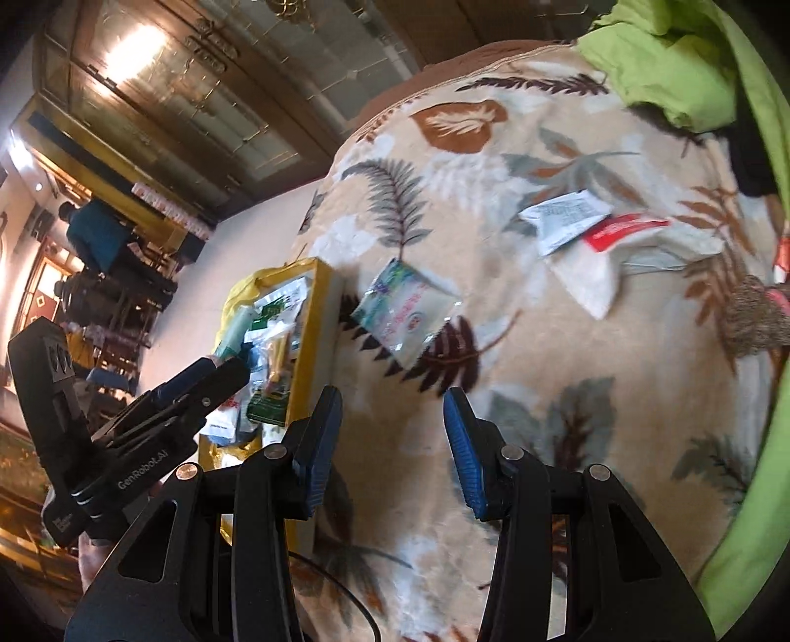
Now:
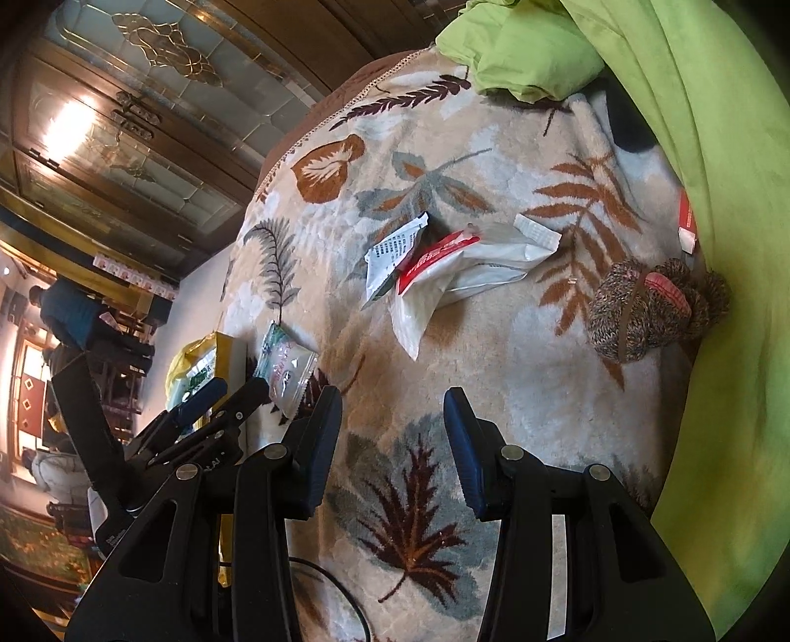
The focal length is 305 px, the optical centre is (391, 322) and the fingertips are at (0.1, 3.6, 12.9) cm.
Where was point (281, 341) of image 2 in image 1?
[408, 280]
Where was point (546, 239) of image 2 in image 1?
[710, 241]
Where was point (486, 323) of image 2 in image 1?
[645, 302]
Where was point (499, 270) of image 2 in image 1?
[665, 257]
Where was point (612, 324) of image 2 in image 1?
[749, 320]
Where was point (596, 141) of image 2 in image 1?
[727, 177]
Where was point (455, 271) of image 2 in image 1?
[637, 246]
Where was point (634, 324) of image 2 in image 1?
[763, 322]
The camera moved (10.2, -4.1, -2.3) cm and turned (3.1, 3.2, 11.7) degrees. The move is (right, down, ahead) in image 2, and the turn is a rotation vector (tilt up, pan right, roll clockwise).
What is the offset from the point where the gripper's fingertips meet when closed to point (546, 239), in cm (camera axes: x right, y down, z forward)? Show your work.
Same point in image 1: (710, 241)
Lens distortion: too large to triangulate
Depth by eye ~ 14.5 cm
Right of the camera ~ 8.3 cm
Down from the camera ~ -4.5 cm
Offset = (right, down, depth) - fingertips = (8.3, -4.5, 14.5) - (0.1, 3.6, 12.9) = (8.2, -8.1, 1.6) cm
Between the fingers? no
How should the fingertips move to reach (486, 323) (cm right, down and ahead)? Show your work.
Same point in image 1: (645, 302)
Lens distortion: too large to triangulate
Depth by eye ~ 19.5 cm
Right of the camera = (x - centre x) * depth / focal length = (486 - 391) * 19.5 / 305 = 6.1 cm
Down from the camera = (y - centre y) * depth / focal length = (323 - 322) * 19.5 / 305 = 0.1 cm
Offset = (right, down, depth) - fingertips = (6.1, 0.1, 19.5) - (0.1, 3.6, 12.9) = (6.0, -3.5, 6.6) cm
Between the fingers? no
